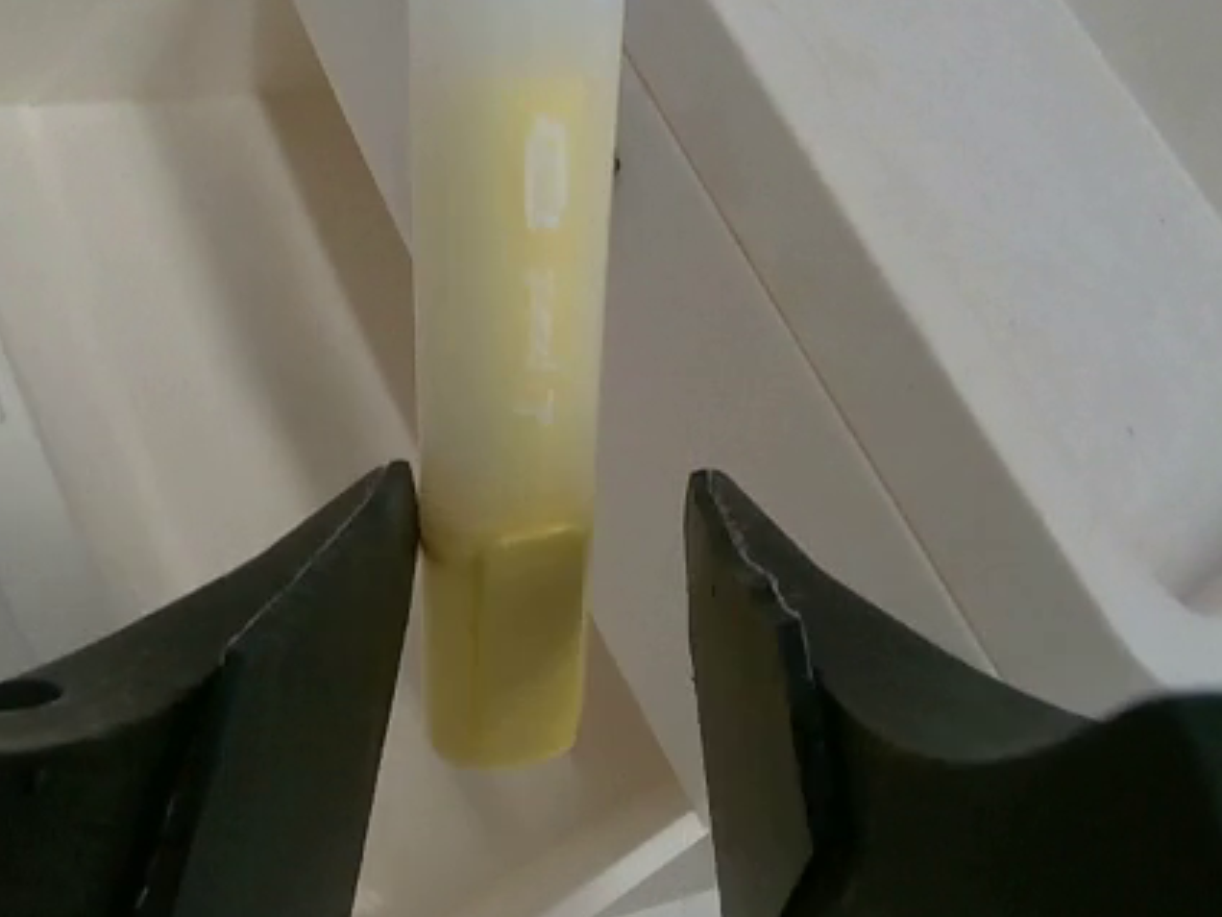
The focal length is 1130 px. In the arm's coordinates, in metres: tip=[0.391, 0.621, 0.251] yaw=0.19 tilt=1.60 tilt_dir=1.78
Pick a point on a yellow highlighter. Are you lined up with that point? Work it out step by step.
Yellow highlighter: at (517, 327)
Spot straight below the gripper: (546, 497)
Offset right in the picture ≈ -0.016 m
Offset up in the picture ≈ 0.006 m
Picture right, in the arm's axes = (cos(yaw), sin(yaw)) = (cos(0.19), sin(0.19)) = (0.982, 0.189)
Picture up, in the arm's axes = (-sin(yaw), cos(yaw)) = (-0.189, 0.982)
Move = offset right × picture right + offset up × picture up = -0.016 × (0.982, 0.189) + 0.006 × (-0.189, 0.982) = (-0.017, 0.003) m
New position = tip + move = (0.391, 0.621) + (-0.017, 0.003) = (0.374, 0.624) m
Length of the move = √((-0.017)² + 0.003²) = 0.017 m
Lined up (within 0.02 m)? 0.017 < 0.02, so yes
